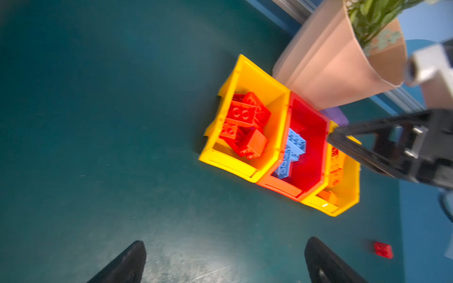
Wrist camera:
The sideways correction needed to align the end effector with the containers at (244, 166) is 4.1 cm to the right.
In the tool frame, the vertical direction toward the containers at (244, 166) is down.
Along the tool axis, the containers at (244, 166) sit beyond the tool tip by 18.5 cm.
